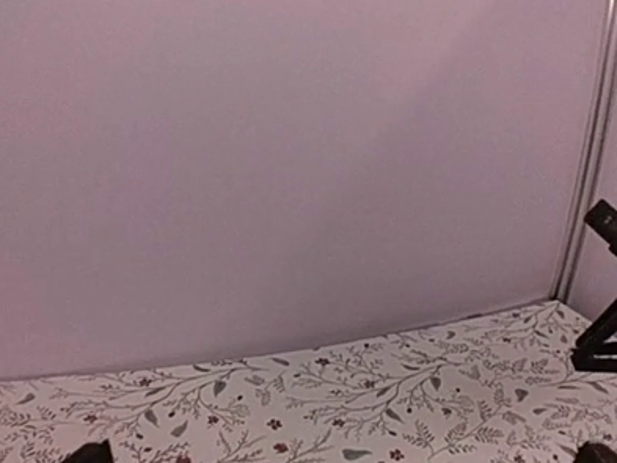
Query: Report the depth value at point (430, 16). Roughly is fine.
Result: 26 in.
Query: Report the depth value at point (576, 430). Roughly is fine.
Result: 23 in.
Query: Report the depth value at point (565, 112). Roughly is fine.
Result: 32 in.
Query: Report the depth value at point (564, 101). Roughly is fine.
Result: 32 in.
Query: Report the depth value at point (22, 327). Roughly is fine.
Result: 23 in.
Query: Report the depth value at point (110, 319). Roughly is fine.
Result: 25 in.
